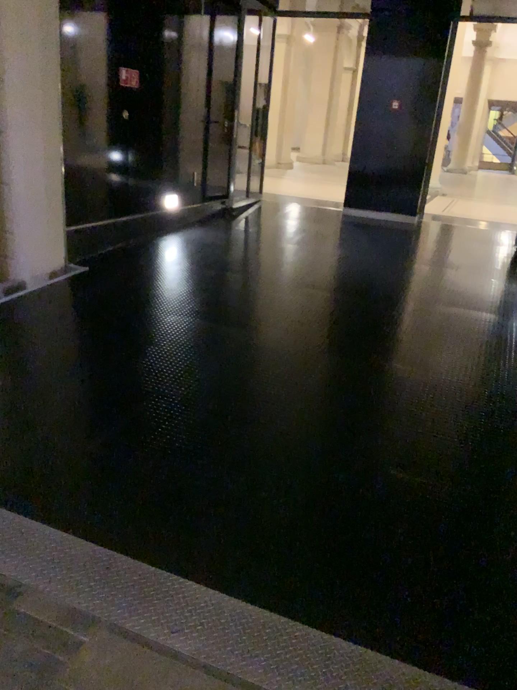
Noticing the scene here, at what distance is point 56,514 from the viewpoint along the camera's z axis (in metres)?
2.22

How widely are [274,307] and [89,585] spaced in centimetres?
283

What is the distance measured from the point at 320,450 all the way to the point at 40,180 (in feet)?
11.4

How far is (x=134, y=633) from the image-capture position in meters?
1.76

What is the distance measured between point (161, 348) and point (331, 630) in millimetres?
2238

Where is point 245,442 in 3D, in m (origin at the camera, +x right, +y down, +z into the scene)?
(-0.06, 0.51, 2.77)

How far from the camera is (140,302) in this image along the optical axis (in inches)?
174

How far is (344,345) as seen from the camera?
3.88m

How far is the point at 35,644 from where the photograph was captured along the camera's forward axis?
171cm

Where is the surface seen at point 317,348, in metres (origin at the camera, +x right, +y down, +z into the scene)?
(0.40, 0.07, 3.83)

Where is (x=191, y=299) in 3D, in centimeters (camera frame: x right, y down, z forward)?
(-52, -30, 453)

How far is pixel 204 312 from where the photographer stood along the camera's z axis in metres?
4.30

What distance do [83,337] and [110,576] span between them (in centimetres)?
208

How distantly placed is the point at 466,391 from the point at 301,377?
3.17 feet

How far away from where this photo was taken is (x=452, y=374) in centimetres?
354

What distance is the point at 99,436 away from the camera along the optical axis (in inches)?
108

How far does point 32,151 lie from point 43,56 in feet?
2.37

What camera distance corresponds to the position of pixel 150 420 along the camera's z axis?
289 cm
